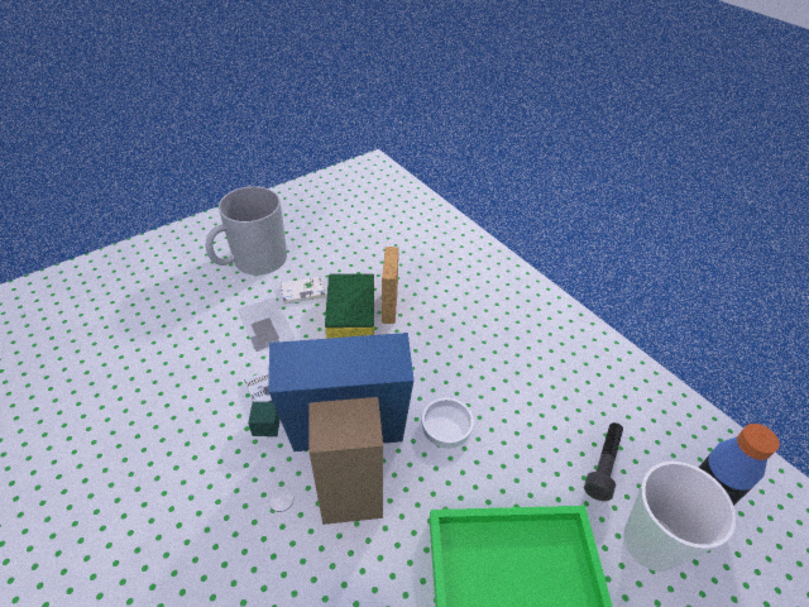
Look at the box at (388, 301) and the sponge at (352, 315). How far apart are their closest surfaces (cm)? 1.0 cm
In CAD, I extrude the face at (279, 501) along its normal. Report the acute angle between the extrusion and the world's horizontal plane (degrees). 90°
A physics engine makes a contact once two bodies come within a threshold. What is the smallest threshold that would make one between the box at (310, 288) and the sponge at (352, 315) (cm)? 0.6 cm
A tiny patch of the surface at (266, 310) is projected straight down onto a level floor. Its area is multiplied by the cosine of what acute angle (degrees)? 0°
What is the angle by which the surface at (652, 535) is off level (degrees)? 83°
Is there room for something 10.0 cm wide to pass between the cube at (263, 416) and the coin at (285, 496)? no
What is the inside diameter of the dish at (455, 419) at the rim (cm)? 5.4 cm
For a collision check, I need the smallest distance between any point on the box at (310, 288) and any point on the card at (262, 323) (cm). 0.6 cm
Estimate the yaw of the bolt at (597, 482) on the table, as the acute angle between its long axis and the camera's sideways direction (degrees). 63°
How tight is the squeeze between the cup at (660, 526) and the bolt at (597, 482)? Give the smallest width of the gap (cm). 2.2 cm
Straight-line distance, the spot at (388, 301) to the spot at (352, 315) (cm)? 5.2 cm
